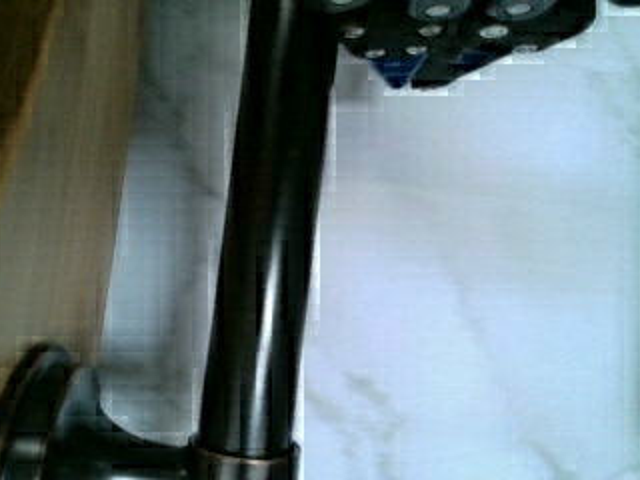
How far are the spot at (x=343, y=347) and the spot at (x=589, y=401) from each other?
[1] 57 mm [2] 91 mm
2

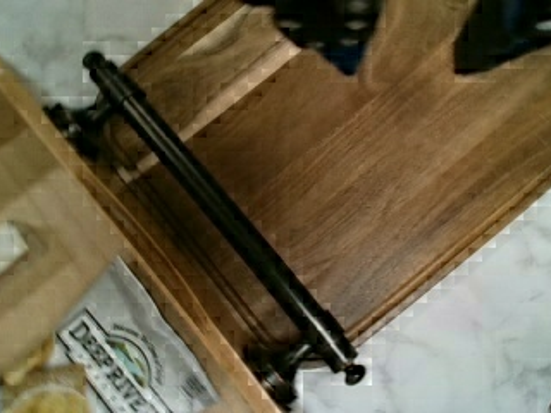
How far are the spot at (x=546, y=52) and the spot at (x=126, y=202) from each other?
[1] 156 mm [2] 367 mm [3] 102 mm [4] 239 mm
2

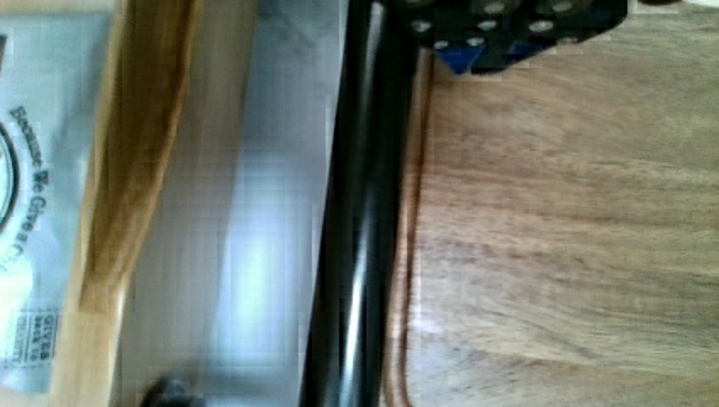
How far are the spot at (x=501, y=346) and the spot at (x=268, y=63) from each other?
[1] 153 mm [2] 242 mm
1

